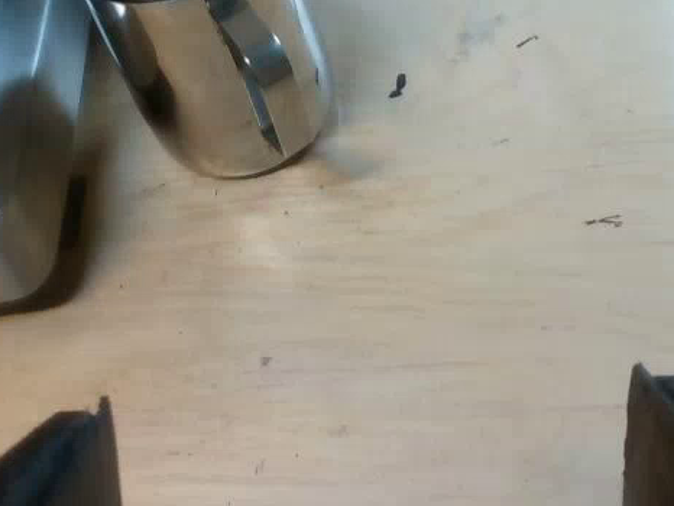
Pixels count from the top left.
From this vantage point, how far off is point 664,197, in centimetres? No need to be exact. Looks like 31 cm.
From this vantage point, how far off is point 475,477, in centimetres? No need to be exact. Looks like 27 cm.
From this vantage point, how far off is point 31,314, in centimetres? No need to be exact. Looks like 34 cm.
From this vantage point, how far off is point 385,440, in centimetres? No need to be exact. Looks like 29 cm.
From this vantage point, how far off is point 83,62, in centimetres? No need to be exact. Looks like 37 cm.
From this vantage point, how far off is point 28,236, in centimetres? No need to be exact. Looks like 31 cm.
